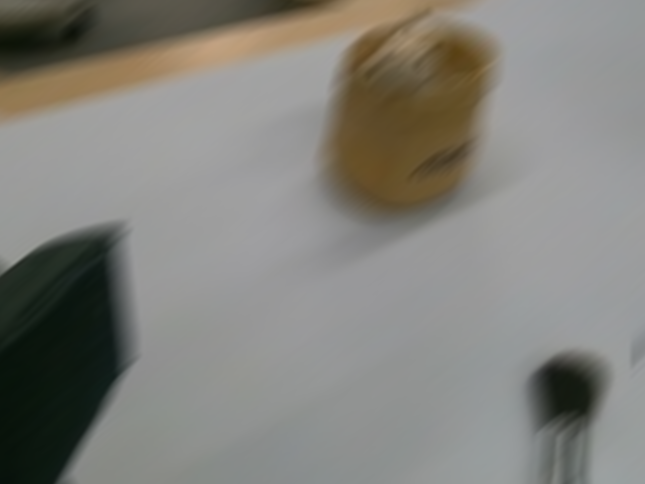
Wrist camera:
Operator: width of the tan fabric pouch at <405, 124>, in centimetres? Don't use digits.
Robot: Eight centimetres.
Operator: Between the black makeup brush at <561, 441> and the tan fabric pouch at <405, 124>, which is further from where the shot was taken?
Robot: The tan fabric pouch.
